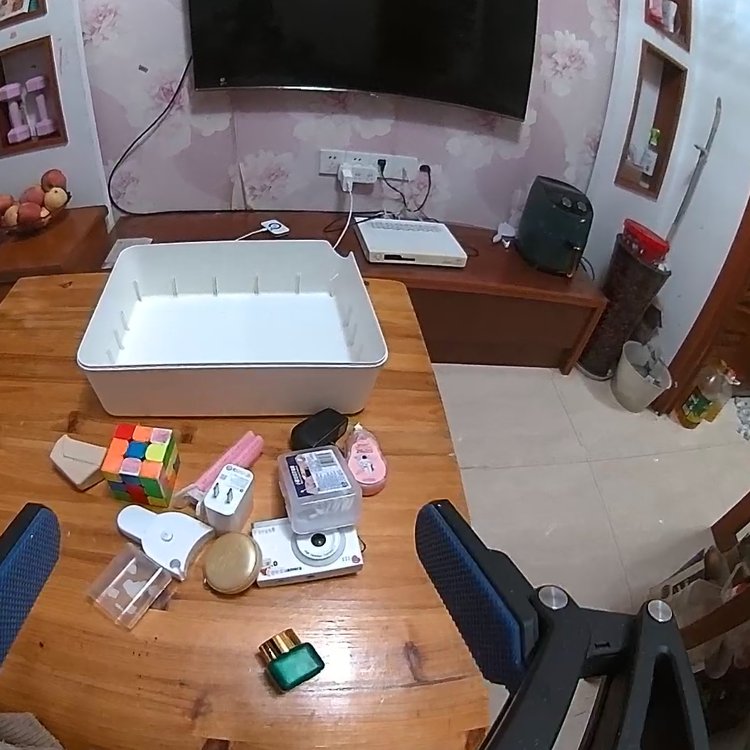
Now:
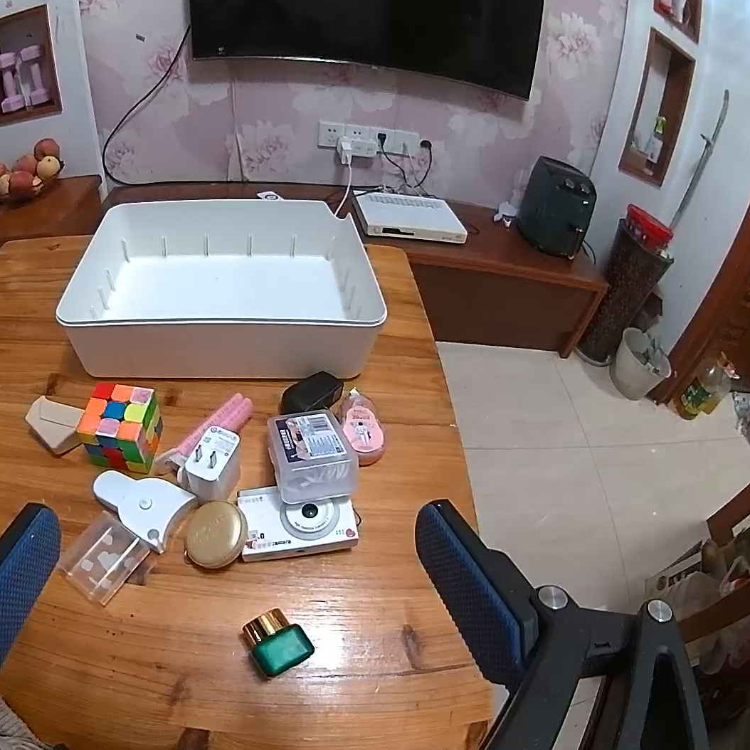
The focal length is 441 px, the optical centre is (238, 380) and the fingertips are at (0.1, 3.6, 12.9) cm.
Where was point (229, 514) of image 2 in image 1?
[244, 544]
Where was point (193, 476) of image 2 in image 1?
[210, 510]
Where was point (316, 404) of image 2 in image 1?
[322, 440]
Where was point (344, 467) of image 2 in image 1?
[349, 499]
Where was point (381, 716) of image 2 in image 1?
[386, 725]
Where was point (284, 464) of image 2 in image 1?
[294, 498]
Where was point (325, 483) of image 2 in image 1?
[332, 514]
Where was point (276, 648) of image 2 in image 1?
[290, 664]
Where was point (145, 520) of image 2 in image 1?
[167, 551]
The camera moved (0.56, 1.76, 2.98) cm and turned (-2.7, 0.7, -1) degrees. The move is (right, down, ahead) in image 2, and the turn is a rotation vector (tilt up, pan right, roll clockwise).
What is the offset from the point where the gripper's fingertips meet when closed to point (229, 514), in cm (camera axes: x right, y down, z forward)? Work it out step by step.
Same point in image 1: (244, 544)
Lens distortion: small
With the camera's turn undone = (244, 544) rotated by (2.7, -0.7, 1) degrees = (236, 521)
Disparity in x = 236 - 229 = 7 px, too small to triangulate
Estimated depth ≈ 31.4 cm
Right of the camera ≈ -0.7 cm
Down from the camera ≈ 9.8 cm
Offset = (right, down, depth) - fingertips = (-0.7, 9.8, 31.4) - (0.1, 3.6, 12.9) = (-0.8, 6.2, 18.5) cm
Between the fingers? no
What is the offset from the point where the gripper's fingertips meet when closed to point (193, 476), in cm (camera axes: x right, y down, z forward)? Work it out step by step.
Same point in image 1: (210, 510)
Lens distortion: too large to triangulate
Estimated depth ≈ 31.5 cm
Right of the camera ≈ -3.3 cm
Down from the camera ≈ 7.0 cm
Offset = (right, down, depth) - fingertips = (-3.3, 7.0, 31.5) - (0.1, 3.6, 12.9) = (-3.4, 3.4, 18.6) cm
Between the fingers? no
